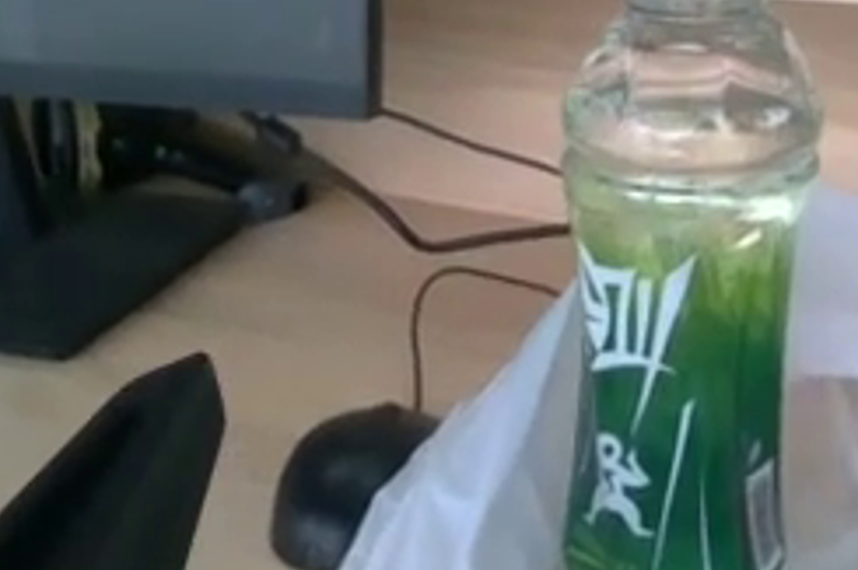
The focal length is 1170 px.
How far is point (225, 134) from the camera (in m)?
0.699
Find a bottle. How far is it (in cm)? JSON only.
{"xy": [691, 106], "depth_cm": 26.9}
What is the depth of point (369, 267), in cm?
62.1
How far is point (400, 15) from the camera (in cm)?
64.3
